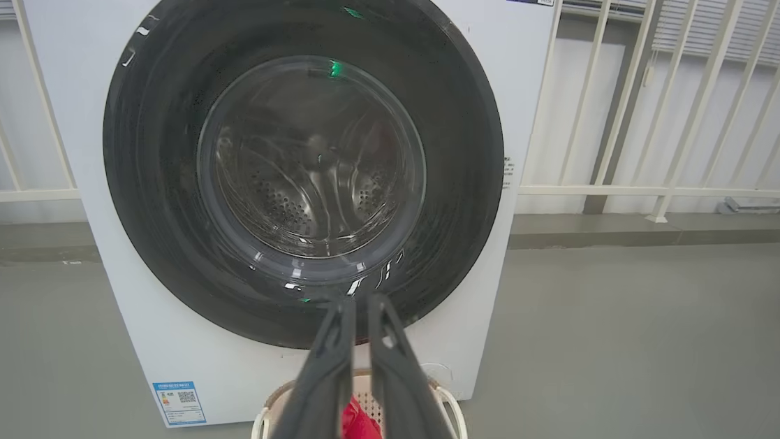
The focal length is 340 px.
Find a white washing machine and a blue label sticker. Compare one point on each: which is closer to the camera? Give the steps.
White washing machine: pixel (296, 131), depth ≈ 44.1 cm
Blue label sticker: pixel (178, 396), depth ≈ 56.2 cm
Comparison: 44.1 < 56.2
Closer to the camera: white washing machine
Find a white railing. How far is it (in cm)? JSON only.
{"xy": [38, 193], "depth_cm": 122.4}
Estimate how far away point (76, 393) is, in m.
0.675
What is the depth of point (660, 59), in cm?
128.6
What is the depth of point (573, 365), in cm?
76.3
